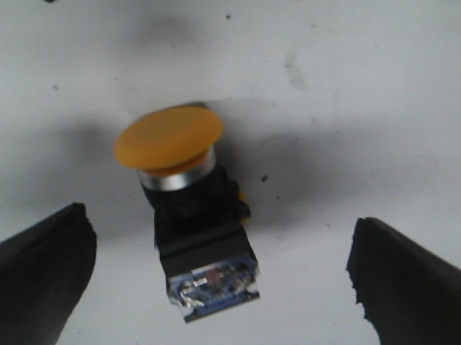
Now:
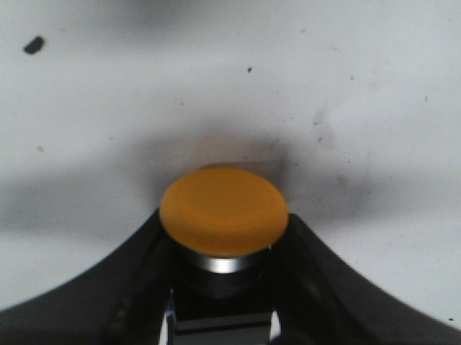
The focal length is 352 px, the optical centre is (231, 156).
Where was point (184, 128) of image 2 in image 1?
[176, 70]
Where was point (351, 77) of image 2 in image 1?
[314, 25]
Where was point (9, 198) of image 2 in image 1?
[26, 135]
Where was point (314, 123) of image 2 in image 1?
[286, 66]
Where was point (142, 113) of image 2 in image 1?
[140, 56]
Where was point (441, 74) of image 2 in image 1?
[388, 22]
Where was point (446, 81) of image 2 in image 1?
[393, 28]
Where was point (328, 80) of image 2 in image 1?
[295, 28]
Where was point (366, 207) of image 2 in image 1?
[337, 146]
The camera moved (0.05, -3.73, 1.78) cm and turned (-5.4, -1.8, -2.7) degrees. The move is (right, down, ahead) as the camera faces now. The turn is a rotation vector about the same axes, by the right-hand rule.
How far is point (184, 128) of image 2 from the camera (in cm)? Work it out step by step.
Same point in image 1: (176, 70)
Lens distortion: small
Without the rotation = (176, 70) rotated by (5.4, 1.8, 2.7) degrees = (191, 32)
Disparity in y = 32 - 128 = -96 px
Pixels from centre = 32 - 156 = -124 px
Depth = (focal length · move down - pixels from centre · move ahead) / disparity = (352 · (-3.73) - (-124) · 1.78) / (-96) = (-1312.96 - (-220.72)) / (-96) = -1092.24 / (-96) = 11.4 cm
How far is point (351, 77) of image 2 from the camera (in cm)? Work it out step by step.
Same point in image 1: (314, 25)
Lens distortion: small
Without the rotation = (314, 25) rotated by (5.4, 1.8, 2.7) degrees = (337, -11)
Disparity in y = -11 - 77 = -88 px
Pixels from centre = -11 - 156 = -167 px
Depth = (focal length · move down - pixels from centre · move ahead) / disparity = (352 · (-3.73) - (-167) · 1.78) / (-88) = (-1312.96 - (-297.26)) / (-88) = -1015.7 / (-88) = 11.5 cm
